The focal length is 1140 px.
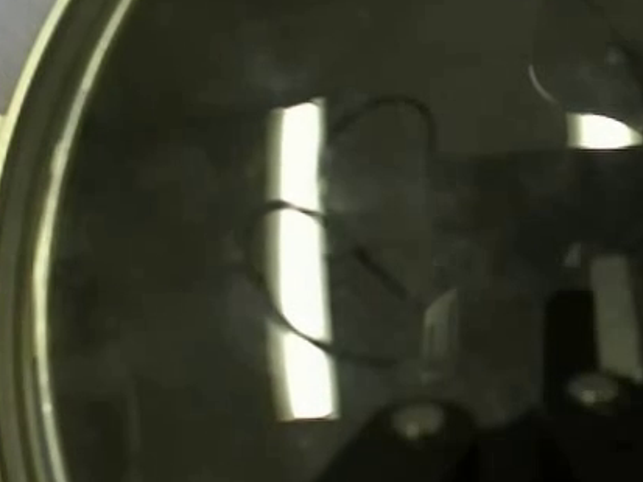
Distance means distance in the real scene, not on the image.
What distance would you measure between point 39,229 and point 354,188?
0.053 m

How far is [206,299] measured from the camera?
0.691ft

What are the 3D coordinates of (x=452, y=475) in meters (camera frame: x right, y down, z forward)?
(0.012, 0.022, 0.110)

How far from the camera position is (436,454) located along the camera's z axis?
11.3cm

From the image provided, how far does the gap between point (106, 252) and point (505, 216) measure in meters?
0.069

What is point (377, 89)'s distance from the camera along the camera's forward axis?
0.207 meters

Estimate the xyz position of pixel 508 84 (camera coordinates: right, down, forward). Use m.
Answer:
(0.033, -0.028, 0.204)

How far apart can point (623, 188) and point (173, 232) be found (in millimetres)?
79

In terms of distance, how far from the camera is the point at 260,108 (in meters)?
0.208

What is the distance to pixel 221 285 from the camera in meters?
0.210

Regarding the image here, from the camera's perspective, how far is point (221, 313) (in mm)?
210

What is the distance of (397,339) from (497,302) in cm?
1.9

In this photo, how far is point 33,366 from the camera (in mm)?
210

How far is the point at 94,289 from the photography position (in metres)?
0.211

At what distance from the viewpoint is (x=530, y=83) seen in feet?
0.668

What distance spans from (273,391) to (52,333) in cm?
3.8

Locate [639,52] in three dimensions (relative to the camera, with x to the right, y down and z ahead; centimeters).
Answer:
(5.7, -3.5, 20.0)

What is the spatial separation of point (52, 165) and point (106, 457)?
5.1 cm
